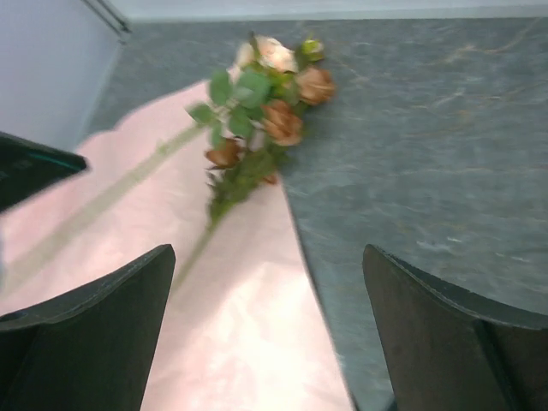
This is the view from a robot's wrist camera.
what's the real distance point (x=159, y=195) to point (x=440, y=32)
456mm.

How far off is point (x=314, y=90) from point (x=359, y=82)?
83mm.

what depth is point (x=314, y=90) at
412mm.

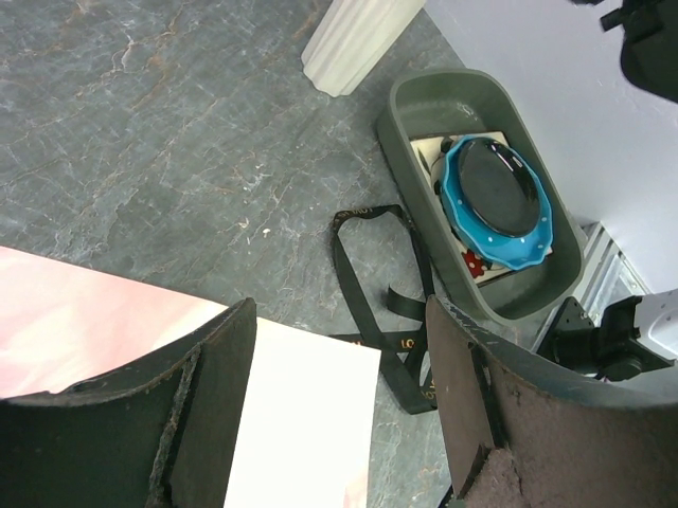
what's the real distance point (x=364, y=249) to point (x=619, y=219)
550mm.

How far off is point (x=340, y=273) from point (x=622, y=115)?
542mm.

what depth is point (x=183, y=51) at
456mm.

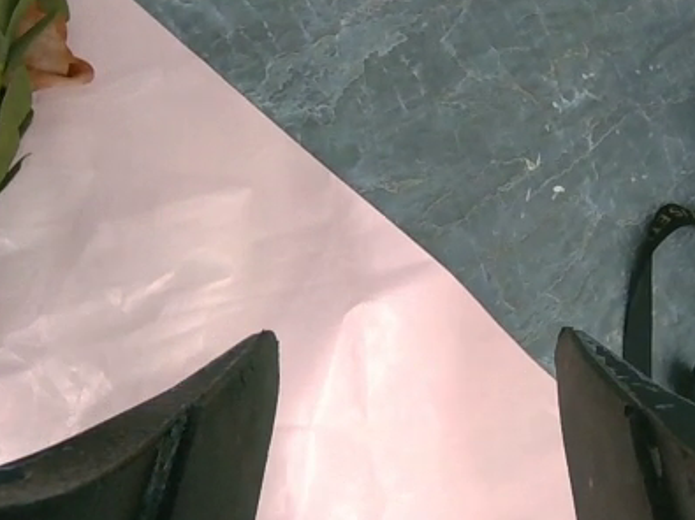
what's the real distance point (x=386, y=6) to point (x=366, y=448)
231mm.

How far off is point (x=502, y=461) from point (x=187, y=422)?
327mm.

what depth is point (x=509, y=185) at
394mm.

